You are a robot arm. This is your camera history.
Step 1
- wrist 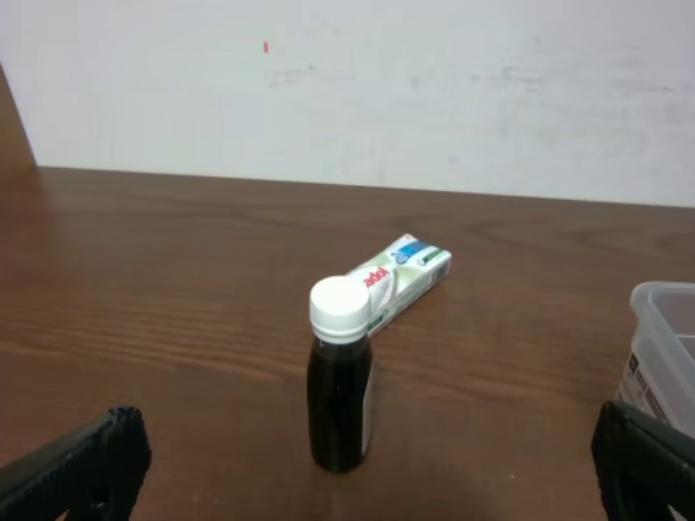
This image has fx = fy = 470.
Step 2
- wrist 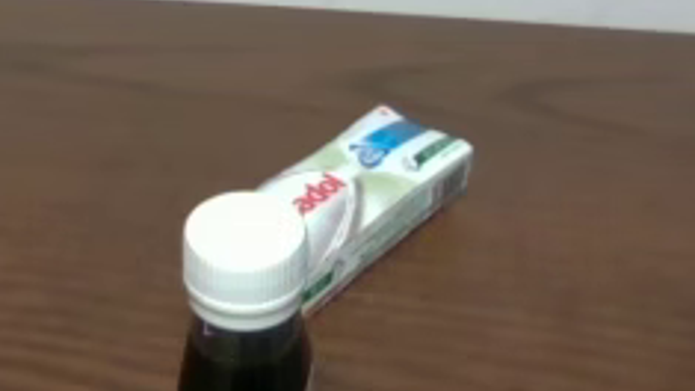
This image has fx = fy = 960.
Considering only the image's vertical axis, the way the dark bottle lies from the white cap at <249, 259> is down.
